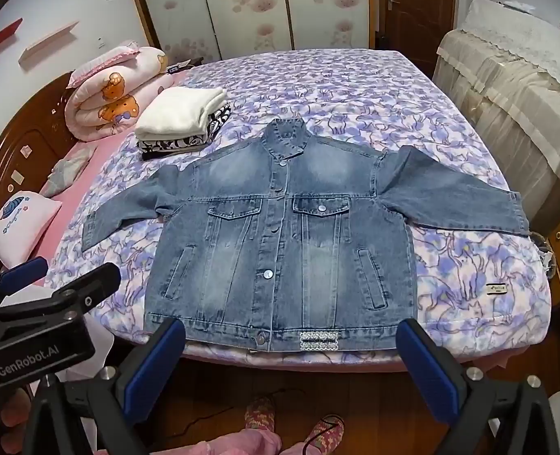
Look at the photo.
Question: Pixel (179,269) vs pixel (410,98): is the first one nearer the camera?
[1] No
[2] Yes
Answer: 2

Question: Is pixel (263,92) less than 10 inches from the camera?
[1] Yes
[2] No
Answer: 2

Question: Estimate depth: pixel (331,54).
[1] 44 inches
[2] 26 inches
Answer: 1

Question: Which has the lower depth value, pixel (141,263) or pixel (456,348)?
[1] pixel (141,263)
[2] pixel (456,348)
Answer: 2

